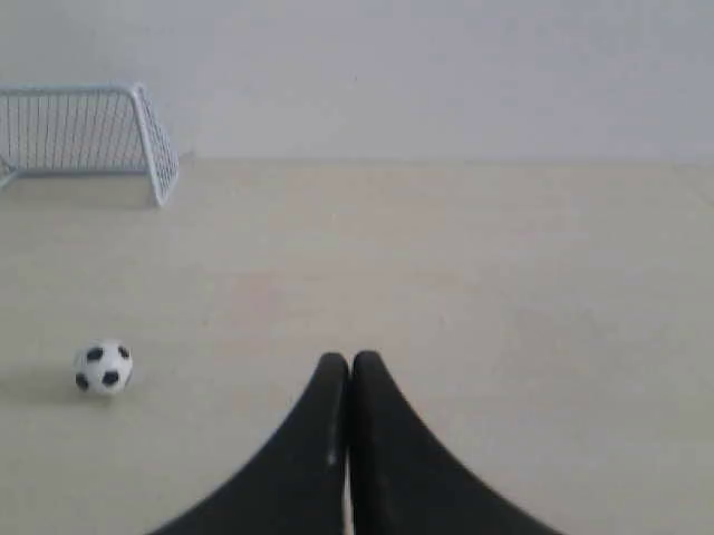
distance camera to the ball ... 34.1 cm
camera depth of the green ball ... no green ball in this image
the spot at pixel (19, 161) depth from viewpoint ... 63.6 cm
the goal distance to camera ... 61.4 cm
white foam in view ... no
